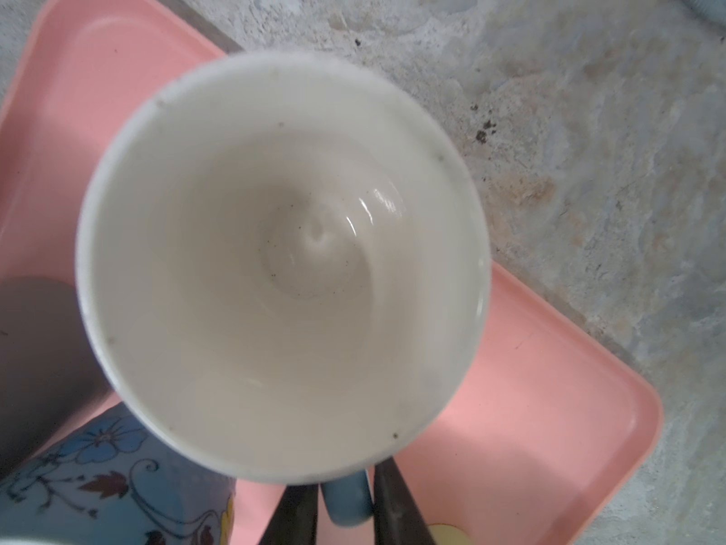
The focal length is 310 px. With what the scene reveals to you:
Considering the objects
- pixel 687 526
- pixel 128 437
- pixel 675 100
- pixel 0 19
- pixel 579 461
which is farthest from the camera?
pixel 687 526

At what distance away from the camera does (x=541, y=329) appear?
0.633 ft

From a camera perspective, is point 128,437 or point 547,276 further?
point 547,276

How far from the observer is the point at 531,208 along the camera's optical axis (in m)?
0.18

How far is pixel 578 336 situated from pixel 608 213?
6.9 centimetres

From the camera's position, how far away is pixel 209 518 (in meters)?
0.10

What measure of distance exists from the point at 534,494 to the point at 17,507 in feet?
0.87

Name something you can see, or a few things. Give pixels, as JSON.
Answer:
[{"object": "cream-lined blue cup", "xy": [283, 265]}]

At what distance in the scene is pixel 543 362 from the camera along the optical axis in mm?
196

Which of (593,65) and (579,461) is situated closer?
(593,65)

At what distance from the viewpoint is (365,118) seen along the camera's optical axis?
0.06m

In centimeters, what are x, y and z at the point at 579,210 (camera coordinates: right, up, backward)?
(12.4, 3.3, -18.9)

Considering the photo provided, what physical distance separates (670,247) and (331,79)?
238 millimetres

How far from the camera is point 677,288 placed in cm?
20.4

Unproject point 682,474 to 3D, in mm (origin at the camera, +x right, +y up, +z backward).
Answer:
(226, -134, -228)

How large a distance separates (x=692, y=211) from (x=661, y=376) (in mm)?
98

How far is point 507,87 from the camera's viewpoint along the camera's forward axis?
0.17m

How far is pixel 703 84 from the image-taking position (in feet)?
0.61
